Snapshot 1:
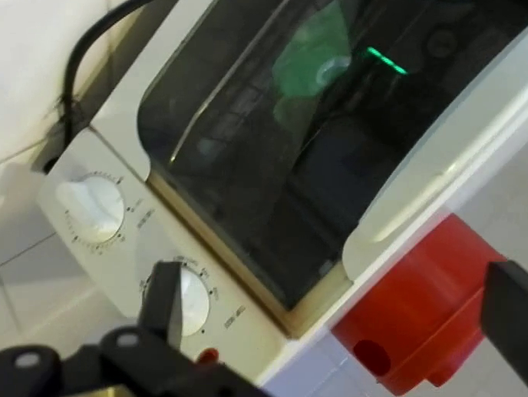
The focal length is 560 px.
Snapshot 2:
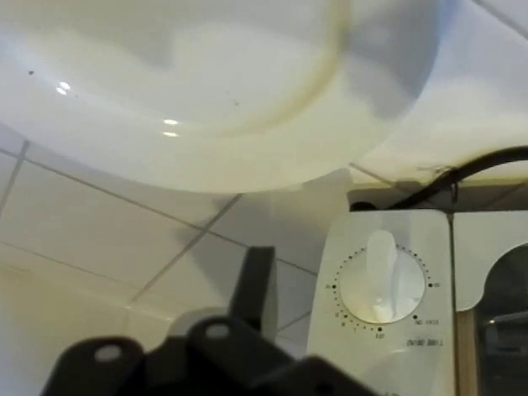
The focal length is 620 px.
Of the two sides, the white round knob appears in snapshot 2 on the right.
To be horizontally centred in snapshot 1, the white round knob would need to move right.
